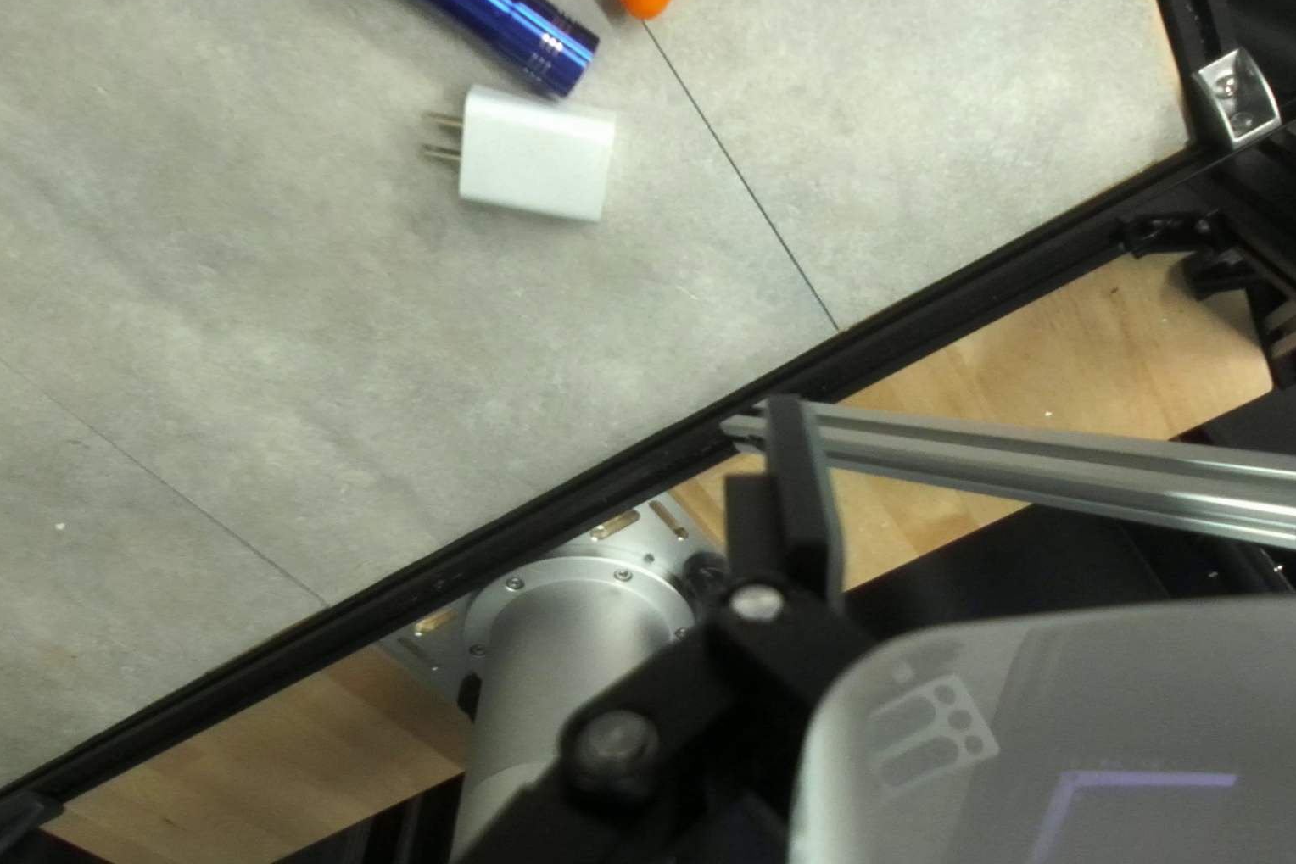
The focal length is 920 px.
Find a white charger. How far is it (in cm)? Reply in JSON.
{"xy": [531, 156], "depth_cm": 32.5}
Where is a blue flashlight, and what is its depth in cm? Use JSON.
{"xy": [525, 10], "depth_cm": 30.4}
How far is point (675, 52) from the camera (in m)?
0.33
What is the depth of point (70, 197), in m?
0.35
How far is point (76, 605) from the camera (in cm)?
46.3
